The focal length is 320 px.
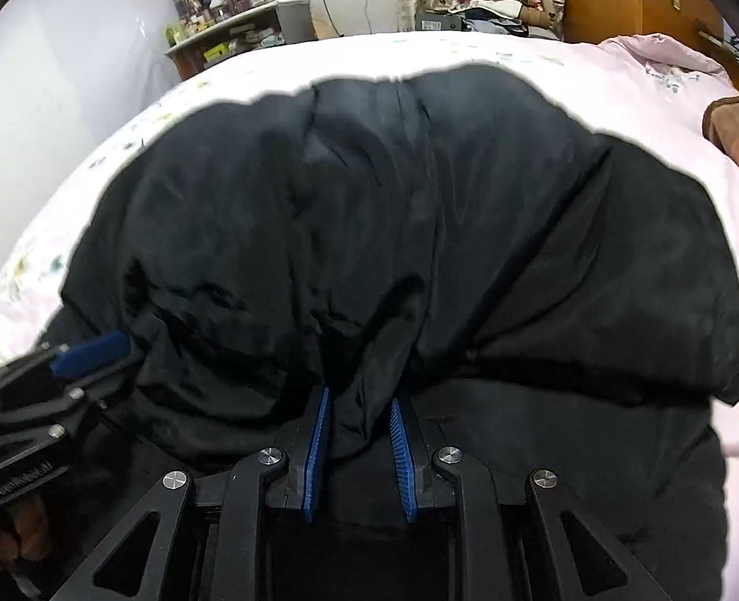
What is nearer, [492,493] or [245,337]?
[492,493]

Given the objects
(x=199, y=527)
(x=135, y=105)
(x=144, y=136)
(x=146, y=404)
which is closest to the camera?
(x=199, y=527)

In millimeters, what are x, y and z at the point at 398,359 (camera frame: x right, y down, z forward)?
(9, 19, 99)

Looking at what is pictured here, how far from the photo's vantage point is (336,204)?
104 millimetres

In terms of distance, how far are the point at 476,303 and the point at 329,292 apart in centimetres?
4.7

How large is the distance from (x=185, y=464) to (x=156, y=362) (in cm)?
4.6

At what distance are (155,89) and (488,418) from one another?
6.208 feet

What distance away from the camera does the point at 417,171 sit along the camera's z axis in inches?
3.95

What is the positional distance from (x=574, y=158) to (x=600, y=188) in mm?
15

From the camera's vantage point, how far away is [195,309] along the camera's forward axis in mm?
107

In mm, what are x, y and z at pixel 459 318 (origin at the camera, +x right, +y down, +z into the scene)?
(28, 5, 94)

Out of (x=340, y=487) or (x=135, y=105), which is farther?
(x=135, y=105)

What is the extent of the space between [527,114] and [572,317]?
0.291ft

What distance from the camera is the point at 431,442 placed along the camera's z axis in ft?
0.27

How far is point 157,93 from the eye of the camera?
3.592 feet

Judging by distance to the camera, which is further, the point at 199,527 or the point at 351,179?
the point at 351,179

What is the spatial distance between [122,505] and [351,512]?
0.309 ft

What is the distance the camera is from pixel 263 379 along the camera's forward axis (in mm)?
106

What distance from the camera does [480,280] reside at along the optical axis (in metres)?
0.09

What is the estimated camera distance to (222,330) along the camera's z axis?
10.3 cm

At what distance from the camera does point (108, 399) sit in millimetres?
102

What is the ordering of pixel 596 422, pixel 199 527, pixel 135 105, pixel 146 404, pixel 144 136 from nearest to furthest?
pixel 199 527 → pixel 596 422 → pixel 146 404 → pixel 144 136 → pixel 135 105

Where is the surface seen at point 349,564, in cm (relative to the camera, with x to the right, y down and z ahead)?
(-0.6, 8.4, 7.4)
